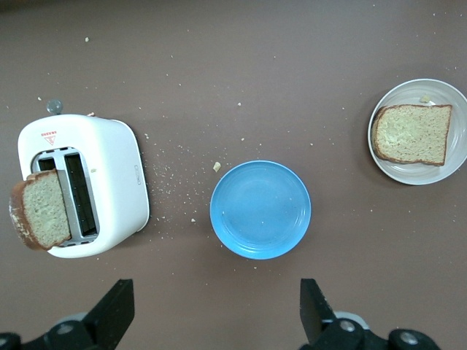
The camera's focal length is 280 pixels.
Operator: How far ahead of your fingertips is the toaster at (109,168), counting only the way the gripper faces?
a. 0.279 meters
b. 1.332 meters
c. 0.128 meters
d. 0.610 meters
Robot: a
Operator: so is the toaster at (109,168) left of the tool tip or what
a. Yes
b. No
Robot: a
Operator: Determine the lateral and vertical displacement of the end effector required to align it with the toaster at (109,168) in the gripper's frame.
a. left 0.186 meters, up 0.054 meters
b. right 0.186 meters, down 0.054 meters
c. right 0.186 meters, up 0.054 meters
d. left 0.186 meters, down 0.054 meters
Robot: a
